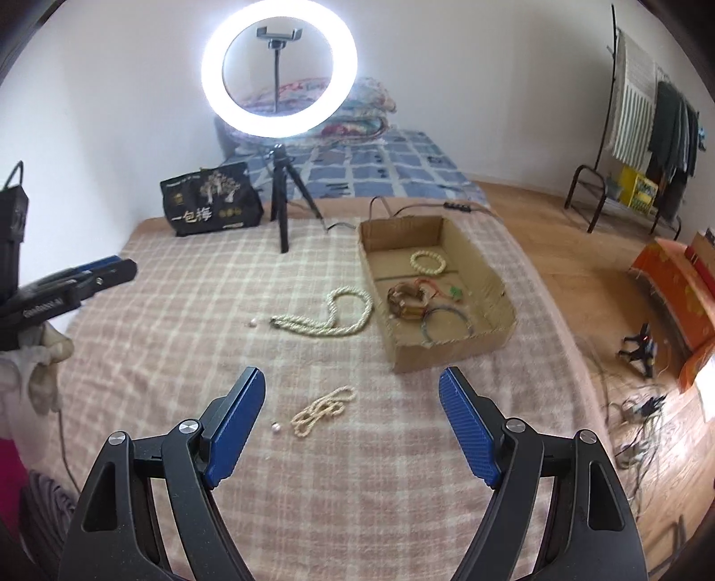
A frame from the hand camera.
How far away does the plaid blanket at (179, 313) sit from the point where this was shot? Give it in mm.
391 millimeters

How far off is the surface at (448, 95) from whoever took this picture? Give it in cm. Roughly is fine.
123 centimeters

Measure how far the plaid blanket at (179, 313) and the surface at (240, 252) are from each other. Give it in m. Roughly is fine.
0.17 meters

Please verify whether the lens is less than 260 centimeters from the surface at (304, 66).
Yep

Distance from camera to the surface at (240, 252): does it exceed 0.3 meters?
Yep

